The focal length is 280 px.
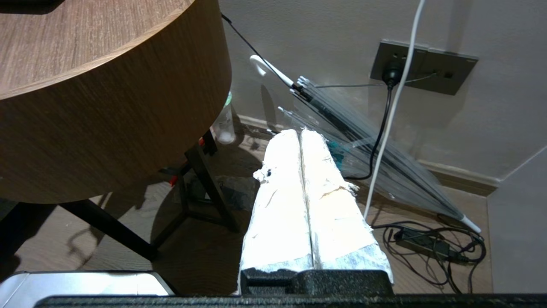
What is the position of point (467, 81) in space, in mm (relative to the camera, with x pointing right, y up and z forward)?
(383, 150, 542)

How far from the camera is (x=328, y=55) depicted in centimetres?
60.7

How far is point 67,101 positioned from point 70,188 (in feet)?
0.411

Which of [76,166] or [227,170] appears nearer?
[76,166]

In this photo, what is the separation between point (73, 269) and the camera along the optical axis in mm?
734

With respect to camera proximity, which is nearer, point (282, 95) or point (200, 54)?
point (200, 54)

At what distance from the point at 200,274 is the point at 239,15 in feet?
2.052

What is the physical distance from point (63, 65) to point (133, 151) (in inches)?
4.14

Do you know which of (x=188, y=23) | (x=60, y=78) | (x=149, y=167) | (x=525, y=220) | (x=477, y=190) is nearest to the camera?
(x=60, y=78)

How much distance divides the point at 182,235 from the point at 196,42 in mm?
590

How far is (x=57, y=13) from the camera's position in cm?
29.3

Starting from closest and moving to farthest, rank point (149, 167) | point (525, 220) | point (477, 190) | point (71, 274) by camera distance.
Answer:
point (149, 167), point (71, 274), point (525, 220), point (477, 190)

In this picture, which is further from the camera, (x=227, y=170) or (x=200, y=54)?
(x=227, y=170)

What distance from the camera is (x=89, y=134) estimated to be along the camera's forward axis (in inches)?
10.27

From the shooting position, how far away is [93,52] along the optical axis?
24.3cm

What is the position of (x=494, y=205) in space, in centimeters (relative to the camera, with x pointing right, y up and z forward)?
(60.0, -13.2, 74.5)

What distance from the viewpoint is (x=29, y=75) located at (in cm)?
22.6

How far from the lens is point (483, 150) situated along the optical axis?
673mm

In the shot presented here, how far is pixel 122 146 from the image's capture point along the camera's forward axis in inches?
11.52

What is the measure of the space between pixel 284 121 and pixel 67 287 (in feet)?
2.077

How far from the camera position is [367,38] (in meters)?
0.545

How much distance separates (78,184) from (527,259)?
844mm

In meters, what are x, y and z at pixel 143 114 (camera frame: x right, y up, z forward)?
(-0.135, 0.044, 0.283)
